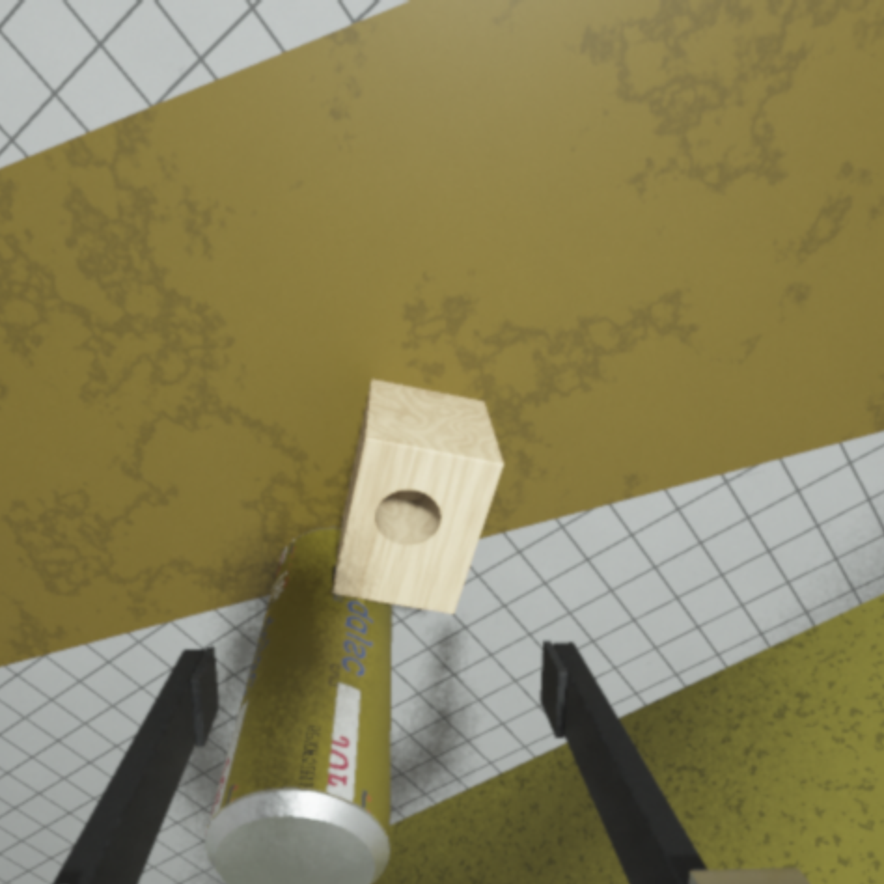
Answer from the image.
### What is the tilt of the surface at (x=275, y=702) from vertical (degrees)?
roughly 0 deg

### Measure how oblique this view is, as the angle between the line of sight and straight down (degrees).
roughly 27 deg

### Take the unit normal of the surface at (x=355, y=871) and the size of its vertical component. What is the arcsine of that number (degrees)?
roughly 90 deg

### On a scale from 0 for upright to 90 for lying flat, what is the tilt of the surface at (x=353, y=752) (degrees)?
roughly 0 deg

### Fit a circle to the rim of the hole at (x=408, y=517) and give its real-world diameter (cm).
roughly 2.3 centimeters

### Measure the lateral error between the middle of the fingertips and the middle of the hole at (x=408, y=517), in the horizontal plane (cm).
roughly 0.9 centimeters

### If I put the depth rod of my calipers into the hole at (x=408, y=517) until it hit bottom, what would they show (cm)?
roughly 3.0 centimeters

